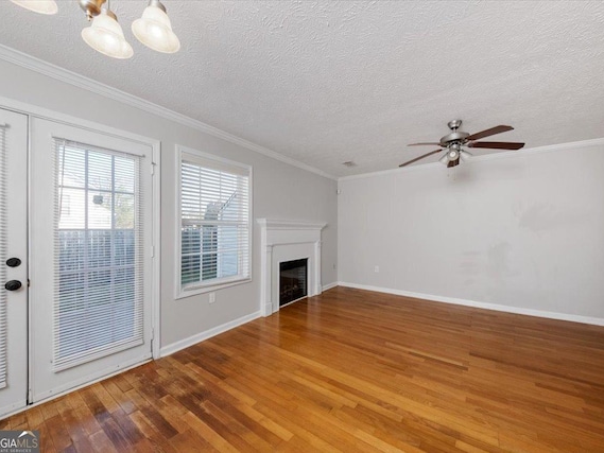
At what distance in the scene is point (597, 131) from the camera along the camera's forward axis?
2.83 m

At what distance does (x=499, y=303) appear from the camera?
3.78 m

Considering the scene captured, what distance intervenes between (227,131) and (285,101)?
1.09 meters

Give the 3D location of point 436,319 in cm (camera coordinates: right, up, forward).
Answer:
(200, -138, 345)

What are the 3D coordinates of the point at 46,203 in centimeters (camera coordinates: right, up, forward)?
(-197, 18, 193)

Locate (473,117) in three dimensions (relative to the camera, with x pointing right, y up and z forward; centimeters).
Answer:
(185, 117, 250)

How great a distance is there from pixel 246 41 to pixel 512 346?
3.94 metres

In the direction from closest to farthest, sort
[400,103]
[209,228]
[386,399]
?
[386,399] → [400,103] → [209,228]

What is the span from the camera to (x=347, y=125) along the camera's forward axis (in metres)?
2.85

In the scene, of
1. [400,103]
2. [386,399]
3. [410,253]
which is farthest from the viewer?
[410,253]

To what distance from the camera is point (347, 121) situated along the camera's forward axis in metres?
2.73

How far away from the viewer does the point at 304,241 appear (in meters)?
4.52

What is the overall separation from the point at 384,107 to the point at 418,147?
1.48 m

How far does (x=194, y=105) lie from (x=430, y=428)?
3361 millimetres

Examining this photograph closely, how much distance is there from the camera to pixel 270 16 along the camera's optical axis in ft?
4.60

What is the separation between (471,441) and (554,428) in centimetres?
64

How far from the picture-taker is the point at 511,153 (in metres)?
3.64

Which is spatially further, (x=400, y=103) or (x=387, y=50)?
(x=400, y=103)

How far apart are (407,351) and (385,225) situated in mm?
2813

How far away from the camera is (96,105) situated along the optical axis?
2.17 meters

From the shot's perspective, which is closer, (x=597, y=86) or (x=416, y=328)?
(x=597, y=86)

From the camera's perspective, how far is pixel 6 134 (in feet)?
5.87

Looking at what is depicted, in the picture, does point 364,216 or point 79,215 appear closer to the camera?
point 79,215
